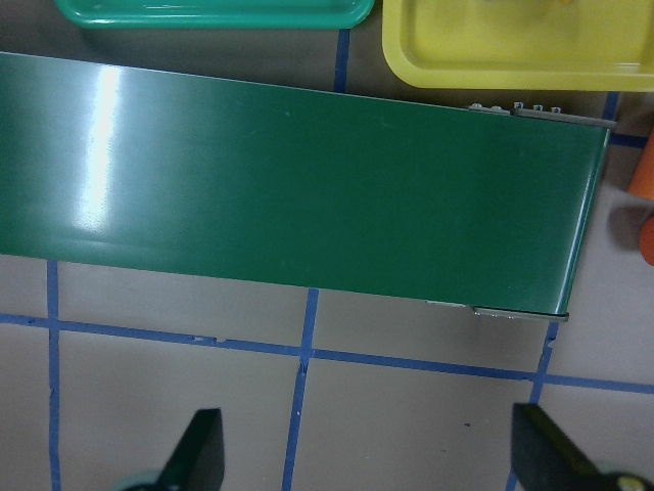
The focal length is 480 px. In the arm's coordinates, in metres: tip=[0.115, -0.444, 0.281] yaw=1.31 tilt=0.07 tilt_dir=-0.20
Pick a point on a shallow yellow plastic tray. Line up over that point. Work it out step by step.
Shallow yellow plastic tray: at (575, 45)
Spot straight below the gripper: (343, 268)
Gap right in the picture ≈ 0.200 m
Gap up in the picture ≈ 0.176 m
Picture right, in the arm's axes = (cos(yaw), sin(yaw)) = (cos(1.31), sin(1.31)) = (0.258, 0.966)
Picture up, in the arm's axes = (-sin(yaw), cos(yaw)) = (-0.966, 0.258)
Move = gap right × picture right + gap up × picture up = 0.200 × (0.258, 0.966) + 0.176 × (-0.966, 0.258) = (-0.118, 0.239) m
Goal = tip + move = (0.115, -0.444) + (-0.118, 0.239) = (-0.003, -0.205) m
Length of the move = √((-0.118)² + 0.239²) = 0.267 m
Lined up to begin with (within 0.02 m)? 0.267 ≥ 0.02, so no
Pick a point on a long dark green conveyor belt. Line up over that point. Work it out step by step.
Long dark green conveyor belt: at (141, 169)
Spot straight below the gripper: (343, 268)
Gap right in the picture ≈ -0.150 m
Gap up in the picture ≈ 0.081 m
Picture right, in the arm's axes = (cos(yaw), sin(yaw)) = (cos(1.31), sin(1.31)) = (0.258, 0.966)
Picture up, in the arm's axes = (-sin(yaw), cos(yaw)) = (-0.966, 0.258)
Move = gap right × picture right + gap up × picture up = -0.150 × (0.258, 0.966) + 0.081 × (-0.966, 0.258) = (-0.117, -0.124) m
Goal = tip + move = (0.115, -0.444) + (-0.117, -0.124) = (-0.002, -0.568) m
Length of the move = √((-0.117)² + (-0.124)²) = 0.170 m
Lined up to begin with (within 0.02 m)? 0.170 ≥ 0.02, so no
